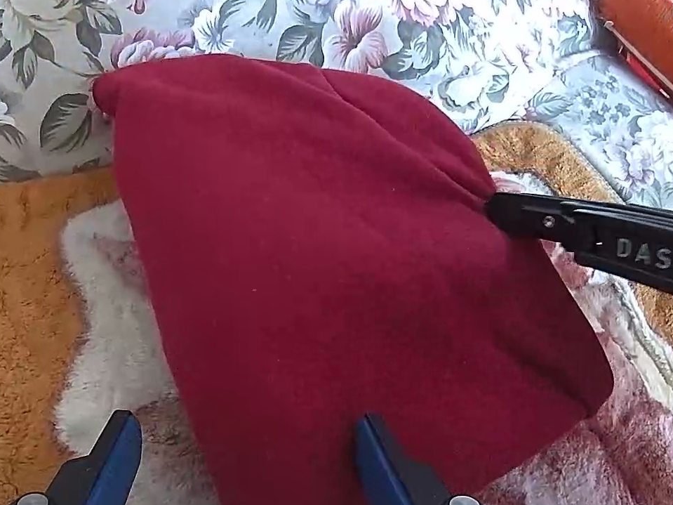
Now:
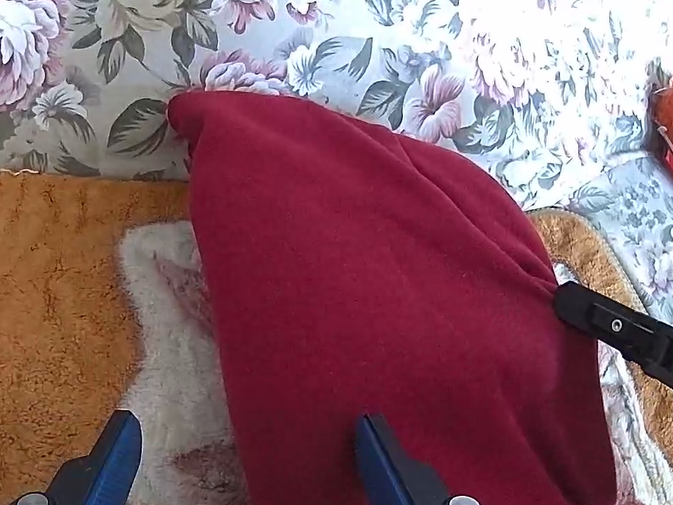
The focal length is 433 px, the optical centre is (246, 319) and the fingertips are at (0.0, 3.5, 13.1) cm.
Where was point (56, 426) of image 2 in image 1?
[11, 406]
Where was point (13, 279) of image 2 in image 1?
out of view
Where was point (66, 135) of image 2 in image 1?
[0, 145]
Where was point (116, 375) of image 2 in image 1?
[64, 350]
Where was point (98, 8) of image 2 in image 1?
[4, 23]
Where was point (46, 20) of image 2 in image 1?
out of view
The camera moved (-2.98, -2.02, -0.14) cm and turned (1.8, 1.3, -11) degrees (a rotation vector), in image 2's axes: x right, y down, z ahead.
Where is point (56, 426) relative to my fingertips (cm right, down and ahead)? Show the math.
Match in image 1: (11, 406)
Lens distortion: too large to triangulate
Depth by eye: about 15.1 cm
Right of the camera: about -7.3 cm
Down from the camera: about 4.1 cm
Offset = (right, down, depth) - fingertips = (-7.3, 4.1, 15.1) - (0.0, 3.5, 13.1) = (-7.3, 0.6, 2.0) cm
Would the fingertips close on that exact spot? no
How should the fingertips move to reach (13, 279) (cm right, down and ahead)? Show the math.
Match in image 1: out of view, so can't triangulate
Depth by eye: about 19.0 cm
Right of the camera: about -11.4 cm
Down from the camera: about -2.0 cm
Offset = (right, down, depth) - fingertips = (-11.4, -2.0, 19.0) - (0.0, 3.5, 13.1) = (-11.4, -5.5, 5.9) cm
Would the fingertips close on that exact spot? no
